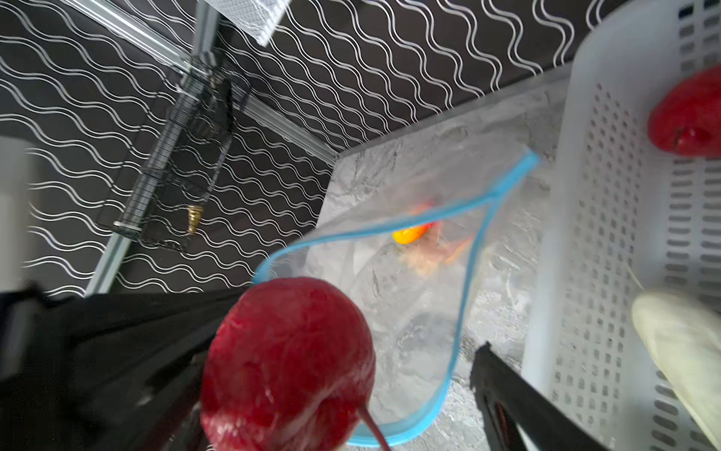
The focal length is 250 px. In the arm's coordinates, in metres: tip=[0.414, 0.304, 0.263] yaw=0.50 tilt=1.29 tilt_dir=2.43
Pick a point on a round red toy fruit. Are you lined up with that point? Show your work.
Round red toy fruit: at (289, 374)
Spot straight below the gripper: (345, 362)
Offset right in the picture ≈ 0.006 m, after correcting for the viewing angle (in raw pixels, the point is left of the landing spot)
Offset up in the picture ≈ -0.006 m
Picture right, in the arm's axes = (cos(yaw), sin(yaw)) = (cos(0.50), sin(0.50)) = (0.878, 0.479)
Picture up, in the arm's axes = (-sin(yaw), cos(yaw)) = (-0.479, 0.878)
Move = offset right × picture right + offset up × picture up = 0.006 × (0.878, 0.479) + (-0.006) × (-0.479, 0.878) = (0.008, -0.002) m
New position = tip + move = (0.414, 0.304) + (0.008, -0.002) = (0.422, 0.302) m
Distance to move = √(0.008² + (-0.002)²) = 0.008 m
Lined up (within 0.02 m)? 0.008 < 0.02, so yes
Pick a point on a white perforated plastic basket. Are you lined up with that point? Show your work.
White perforated plastic basket: at (634, 201)
Spot straight below the gripper: (345, 362)
Offset right in the picture ≈ 0.114 m
Offset up in the picture ≈ 0.117 m
Picture right, in the arm's axes = (cos(yaw), sin(yaw)) = (cos(0.50), sin(0.50)) = (0.878, 0.479)
Picture up, in the arm's axes = (-sin(yaw), cos(yaw)) = (-0.479, 0.878)
Move = offset right × picture right + offset up × picture up = 0.114 × (0.878, 0.479) + 0.117 × (-0.479, 0.878) = (0.044, 0.157) m
New position = tip + move = (0.414, 0.304) + (0.044, 0.157) = (0.458, 0.461) m
Distance to move = √(0.044² + 0.157²) = 0.163 m
Lined up (within 0.02 m)? 0.163 ≥ 0.02, so no
